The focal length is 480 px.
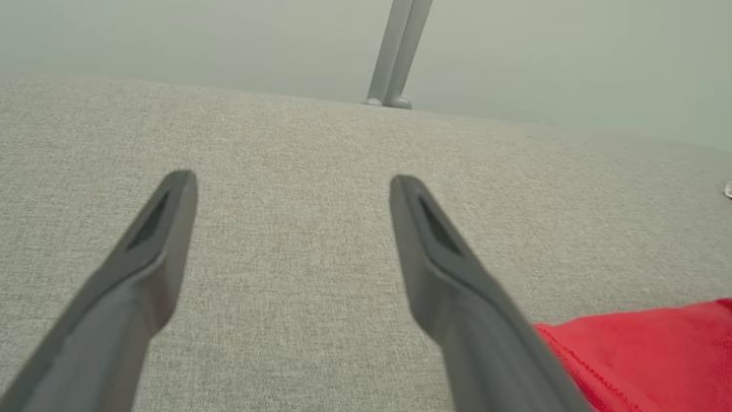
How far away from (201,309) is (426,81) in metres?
0.673

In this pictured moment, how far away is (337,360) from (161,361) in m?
0.082

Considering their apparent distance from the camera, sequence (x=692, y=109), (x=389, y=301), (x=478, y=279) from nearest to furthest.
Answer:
(x=478, y=279), (x=389, y=301), (x=692, y=109)

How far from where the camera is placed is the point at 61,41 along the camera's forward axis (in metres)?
0.621

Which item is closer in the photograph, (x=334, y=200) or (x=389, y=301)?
(x=389, y=301)

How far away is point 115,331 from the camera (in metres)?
0.066

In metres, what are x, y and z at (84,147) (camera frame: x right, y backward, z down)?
(-0.194, -0.302, -0.040)

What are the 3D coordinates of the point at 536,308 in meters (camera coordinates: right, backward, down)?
(0.094, -0.301, 0.057)

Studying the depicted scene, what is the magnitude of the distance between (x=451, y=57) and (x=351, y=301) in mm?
635

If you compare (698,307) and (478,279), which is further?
(698,307)

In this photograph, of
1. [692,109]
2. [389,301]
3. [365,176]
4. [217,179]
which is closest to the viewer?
[389,301]

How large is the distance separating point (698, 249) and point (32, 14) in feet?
2.610

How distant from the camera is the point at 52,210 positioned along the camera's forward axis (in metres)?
0.251

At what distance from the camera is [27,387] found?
5.6 cm

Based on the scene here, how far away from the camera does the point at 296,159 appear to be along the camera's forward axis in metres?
0.356

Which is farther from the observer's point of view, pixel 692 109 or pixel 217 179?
pixel 692 109

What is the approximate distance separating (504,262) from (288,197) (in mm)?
141

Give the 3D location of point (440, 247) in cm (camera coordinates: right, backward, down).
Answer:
(1.2, -8.8, 0.7)

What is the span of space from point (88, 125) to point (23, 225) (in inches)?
4.52

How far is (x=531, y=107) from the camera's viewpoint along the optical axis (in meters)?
0.907

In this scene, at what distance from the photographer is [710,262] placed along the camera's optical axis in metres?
0.394

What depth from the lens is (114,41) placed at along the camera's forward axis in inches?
25.25

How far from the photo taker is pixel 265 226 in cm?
29.0
